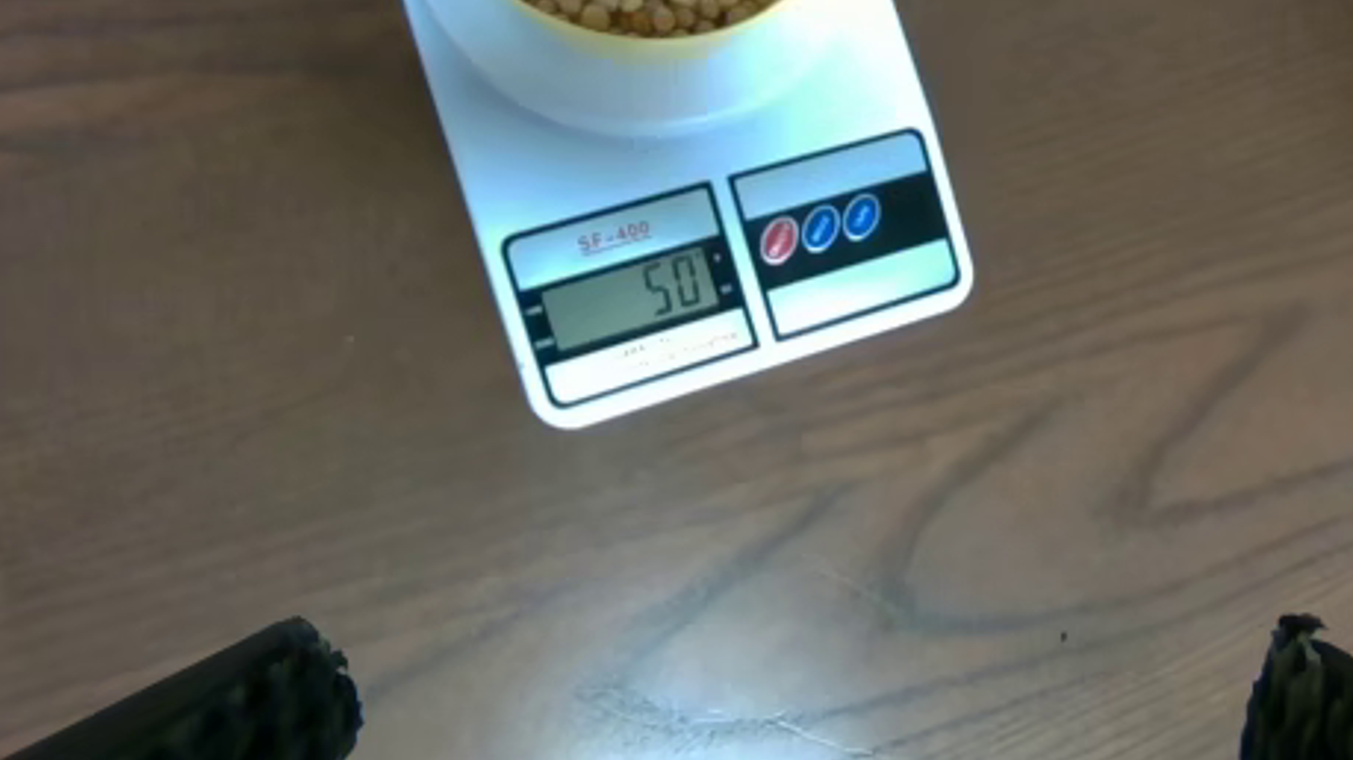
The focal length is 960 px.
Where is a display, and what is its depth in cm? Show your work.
Position in the image: (629, 298)
Edge pixels: (551, 322), (707, 276)
Apparent span = sqrt((707 - 551)**2 + (322 - 276)**2) = 163 px
Physical span ~ 5.0 cm
Distance = focal length * physical span / apparent span = 960 * 5.0 / 163 = 29.4 cm
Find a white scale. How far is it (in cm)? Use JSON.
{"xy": [705, 248], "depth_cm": 30.6}
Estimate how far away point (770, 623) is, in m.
0.318
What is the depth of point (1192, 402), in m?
0.357
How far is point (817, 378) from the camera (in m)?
0.329
